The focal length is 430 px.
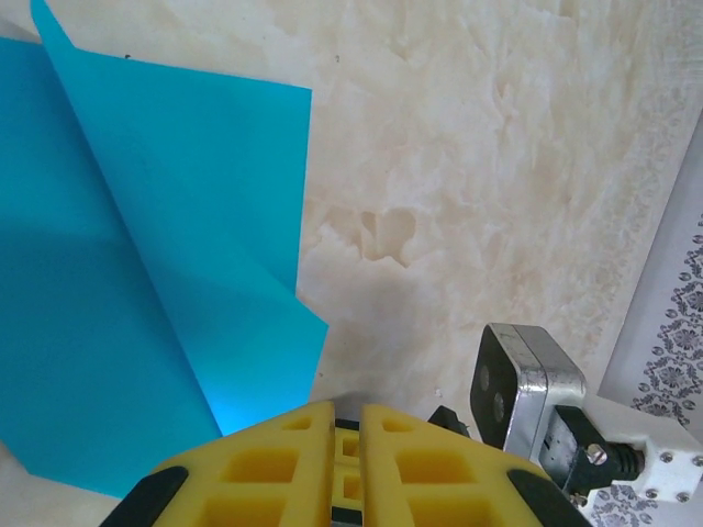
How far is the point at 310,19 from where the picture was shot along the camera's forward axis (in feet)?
0.468

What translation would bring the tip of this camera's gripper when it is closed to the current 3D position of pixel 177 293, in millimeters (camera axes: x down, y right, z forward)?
(-26, -51, 37)

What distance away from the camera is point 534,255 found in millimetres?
328

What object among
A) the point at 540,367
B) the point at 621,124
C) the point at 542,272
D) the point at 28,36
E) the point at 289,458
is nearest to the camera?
the point at 289,458

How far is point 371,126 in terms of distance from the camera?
17.5cm

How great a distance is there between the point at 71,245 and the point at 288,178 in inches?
2.74

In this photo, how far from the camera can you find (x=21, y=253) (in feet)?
0.339

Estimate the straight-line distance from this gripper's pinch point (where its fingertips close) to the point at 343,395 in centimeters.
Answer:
11.9

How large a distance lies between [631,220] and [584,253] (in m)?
0.145

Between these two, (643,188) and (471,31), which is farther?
(643,188)

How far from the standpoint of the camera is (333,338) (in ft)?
0.634

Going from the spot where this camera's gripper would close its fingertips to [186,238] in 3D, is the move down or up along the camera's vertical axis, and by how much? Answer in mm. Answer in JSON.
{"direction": "up", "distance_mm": 43}

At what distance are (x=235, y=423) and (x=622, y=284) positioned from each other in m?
0.570

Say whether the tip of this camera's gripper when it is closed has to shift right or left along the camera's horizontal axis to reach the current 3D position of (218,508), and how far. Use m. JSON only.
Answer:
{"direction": "left", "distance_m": 0.018}

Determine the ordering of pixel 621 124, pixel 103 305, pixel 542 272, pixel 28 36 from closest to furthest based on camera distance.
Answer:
pixel 28 36 < pixel 103 305 < pixel 542 272 < pixel 621 124

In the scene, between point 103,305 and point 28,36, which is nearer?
point 28,36

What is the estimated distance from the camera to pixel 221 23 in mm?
123

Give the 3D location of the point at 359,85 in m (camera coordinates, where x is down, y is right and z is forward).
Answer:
(-0.070, 0.006, 0.165)

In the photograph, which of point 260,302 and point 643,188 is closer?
point 260,302

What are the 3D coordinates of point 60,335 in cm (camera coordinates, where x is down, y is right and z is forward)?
(1.8, -7.5, 11.4)

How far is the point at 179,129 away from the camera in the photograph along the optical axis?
0.121m

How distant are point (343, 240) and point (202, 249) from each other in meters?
0.066

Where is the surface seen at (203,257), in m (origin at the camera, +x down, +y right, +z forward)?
(-0.003, -0.043, 0.132)

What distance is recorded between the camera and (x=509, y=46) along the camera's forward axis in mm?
229

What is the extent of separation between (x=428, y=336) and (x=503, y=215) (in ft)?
0.307

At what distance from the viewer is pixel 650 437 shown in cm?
12.8

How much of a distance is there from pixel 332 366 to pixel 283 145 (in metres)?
0.102
